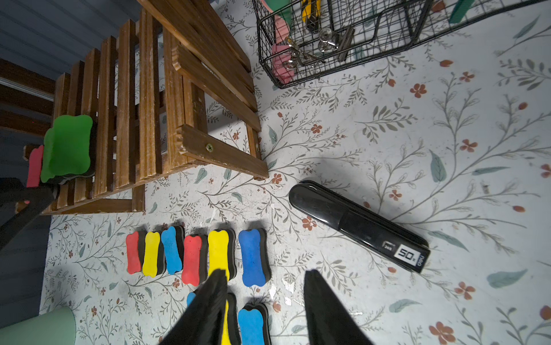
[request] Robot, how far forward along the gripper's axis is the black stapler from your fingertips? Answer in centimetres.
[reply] 9.2 cm.
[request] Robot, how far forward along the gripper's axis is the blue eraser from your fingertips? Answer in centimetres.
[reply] 12.8 cm.
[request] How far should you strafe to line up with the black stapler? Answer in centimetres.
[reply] 9.3 cm to the right.
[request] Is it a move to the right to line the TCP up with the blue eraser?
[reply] No.
